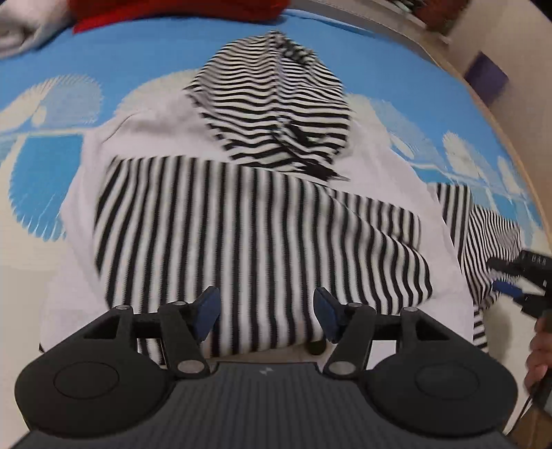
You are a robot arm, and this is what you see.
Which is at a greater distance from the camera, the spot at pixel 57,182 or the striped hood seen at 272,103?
the striped hood seen at 272,103
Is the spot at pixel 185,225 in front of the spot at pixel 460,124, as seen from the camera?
yes
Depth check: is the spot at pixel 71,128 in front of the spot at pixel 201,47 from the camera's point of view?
yes
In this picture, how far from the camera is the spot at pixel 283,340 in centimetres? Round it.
20 centimeters
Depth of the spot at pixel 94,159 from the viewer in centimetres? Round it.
23 centimeters
